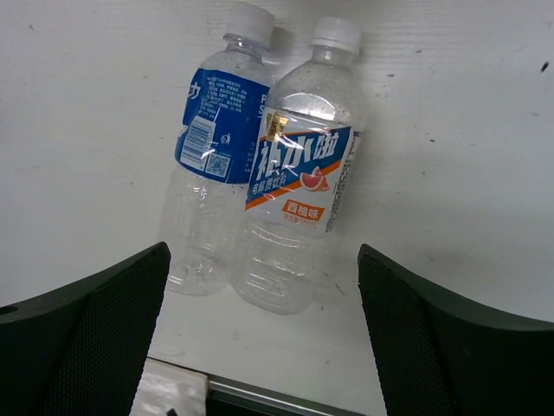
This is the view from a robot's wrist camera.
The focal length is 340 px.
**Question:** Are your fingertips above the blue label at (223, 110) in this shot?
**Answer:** No.

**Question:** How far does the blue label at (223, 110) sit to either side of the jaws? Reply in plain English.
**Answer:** 29 millimetres left.

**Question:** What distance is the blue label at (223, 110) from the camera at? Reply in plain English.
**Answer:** Roughly 216 millimetres from the viewpoint.

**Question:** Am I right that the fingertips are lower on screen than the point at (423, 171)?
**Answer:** Yes.

